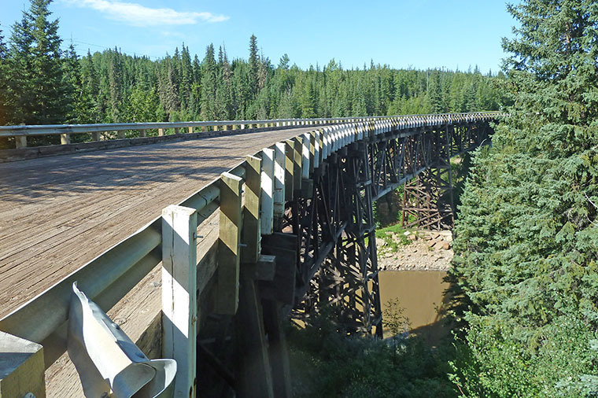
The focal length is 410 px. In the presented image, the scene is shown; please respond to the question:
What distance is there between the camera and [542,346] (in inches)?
449

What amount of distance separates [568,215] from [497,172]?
8209 millimetres

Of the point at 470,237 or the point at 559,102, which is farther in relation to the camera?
the point at 470,237

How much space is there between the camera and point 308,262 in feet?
30.7

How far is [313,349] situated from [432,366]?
14.1ft

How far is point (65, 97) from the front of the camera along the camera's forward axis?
2503cm

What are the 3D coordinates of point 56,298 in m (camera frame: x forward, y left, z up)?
(1.01, 0.59, -0.24)

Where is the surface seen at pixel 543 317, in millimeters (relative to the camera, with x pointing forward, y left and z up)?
(12164, -7181, -3481)

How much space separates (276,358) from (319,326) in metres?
7.29

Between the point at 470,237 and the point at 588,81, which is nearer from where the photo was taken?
the point at 588,81

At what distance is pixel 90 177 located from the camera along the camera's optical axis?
5.08m

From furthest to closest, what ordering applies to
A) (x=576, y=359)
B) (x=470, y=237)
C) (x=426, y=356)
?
1. (x=470, y=237)
2. (x=426, y=356)
3. (x=576, y=359)

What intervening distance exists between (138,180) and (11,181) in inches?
53.0

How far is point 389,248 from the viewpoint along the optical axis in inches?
1371

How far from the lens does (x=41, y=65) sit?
80.9 feet

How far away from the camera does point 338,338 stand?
11938 millimetres

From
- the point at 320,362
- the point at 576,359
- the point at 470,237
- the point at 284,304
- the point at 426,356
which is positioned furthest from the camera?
the point at 470,237

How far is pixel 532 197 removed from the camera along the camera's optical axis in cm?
1242

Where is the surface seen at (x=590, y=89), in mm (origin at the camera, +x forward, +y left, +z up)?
(11266, -7936, 2988)

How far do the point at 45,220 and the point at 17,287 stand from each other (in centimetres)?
137

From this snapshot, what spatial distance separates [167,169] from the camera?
595cm

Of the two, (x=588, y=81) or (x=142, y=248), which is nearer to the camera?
(x=142, y=248)

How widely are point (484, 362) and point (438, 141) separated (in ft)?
77.3
